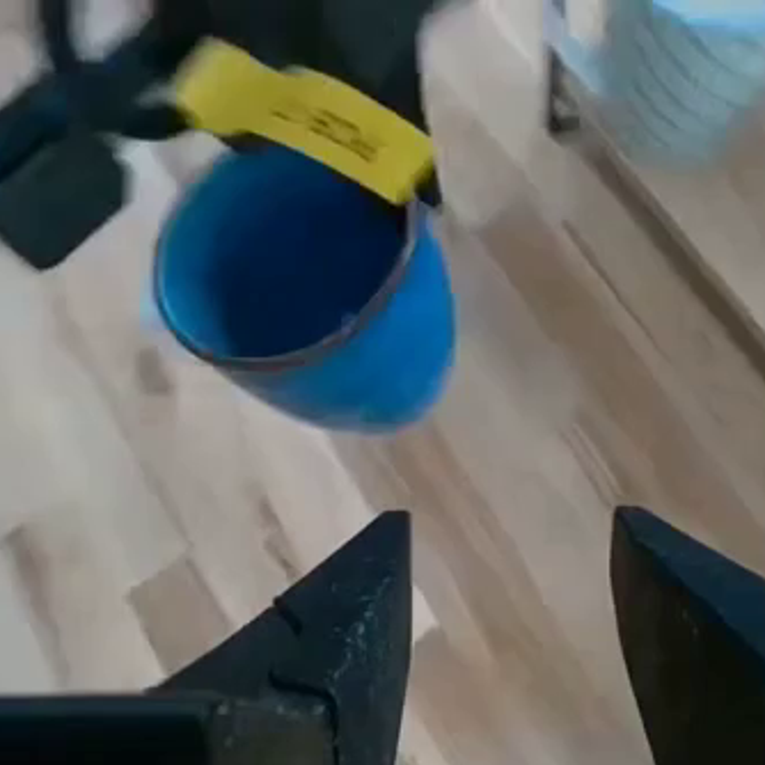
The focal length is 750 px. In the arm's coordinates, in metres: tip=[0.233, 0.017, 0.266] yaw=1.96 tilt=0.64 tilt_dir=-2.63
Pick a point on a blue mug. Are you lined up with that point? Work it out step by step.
Blue mug: pixel (303, 296)
Spot straight below the gripper: (518, 602)
Gap right in the picture ≈ -0.080 m
Gap up in the picture ≈ 0.112 m
Picture right, in the arm's axes = (cos(yaw), sin(yaw)) = (cos(1.96), sin(1.96)) = (-0.379, 0.925)
Picture up, in the arm's axes = (-sin(yaw), cos(yaw)) = (-0.925, -0.379)
Move = gap right × picture right + gap up × picture up = -0.080 × (-0.379, 0.925) + 0.112 × (-0.925, -0.379) = (-0.073, -0.116) m
New position = tip + move = (0.233, 0.017) + (-0.073, -0.116) = (0.160, -0.099) m
Length of the move = √((-0.073)² + (-0.116)²) = 0.137 m
Lined up (within 0.02 m)? 0.137 ≥ 0.02, so no
